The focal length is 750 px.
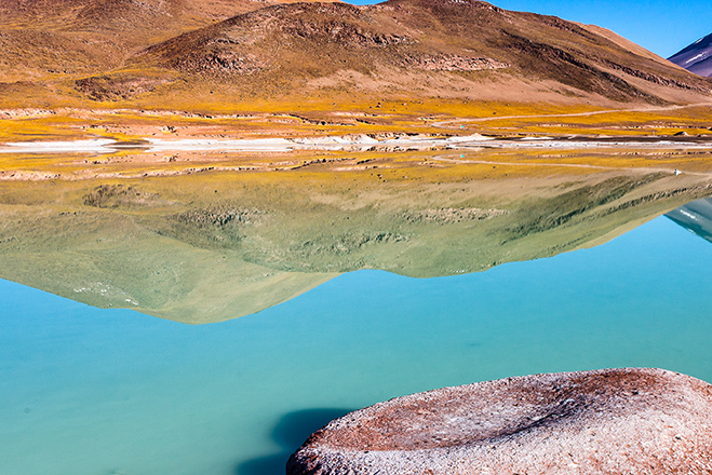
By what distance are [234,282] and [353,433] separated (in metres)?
8.62

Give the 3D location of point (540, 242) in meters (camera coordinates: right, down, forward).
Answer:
(4.51, 0.12, 18.05)

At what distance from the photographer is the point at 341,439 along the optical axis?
5.82 m

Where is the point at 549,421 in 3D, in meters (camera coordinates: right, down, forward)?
(1.41, 1.34, 5.27)

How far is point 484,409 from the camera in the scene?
236 inches

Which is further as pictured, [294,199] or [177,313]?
[294,199]

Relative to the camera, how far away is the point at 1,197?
27.1 m

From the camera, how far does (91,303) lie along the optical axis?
42.1 feet

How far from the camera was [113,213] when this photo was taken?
22.9 meters

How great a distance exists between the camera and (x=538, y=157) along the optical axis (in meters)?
44.3

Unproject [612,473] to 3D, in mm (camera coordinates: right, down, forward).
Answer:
(1625, 1496, 4531)

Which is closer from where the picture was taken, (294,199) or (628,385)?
(628,385)

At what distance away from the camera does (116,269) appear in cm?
1541

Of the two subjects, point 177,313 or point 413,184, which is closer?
point 177,313

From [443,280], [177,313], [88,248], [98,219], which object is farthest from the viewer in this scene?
[98,219]

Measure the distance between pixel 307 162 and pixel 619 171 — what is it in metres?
16.6

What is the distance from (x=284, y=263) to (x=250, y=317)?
422 centimetres

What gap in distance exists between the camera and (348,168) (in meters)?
37.5

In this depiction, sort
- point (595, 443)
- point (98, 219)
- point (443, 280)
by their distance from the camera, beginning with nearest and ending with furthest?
point (595, 443) → point (443, 280) → point (98, 219)

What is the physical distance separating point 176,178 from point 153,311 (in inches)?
847

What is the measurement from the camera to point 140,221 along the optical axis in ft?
69.8

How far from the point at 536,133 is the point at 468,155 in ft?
88.6

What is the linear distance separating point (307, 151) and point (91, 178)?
2000cm
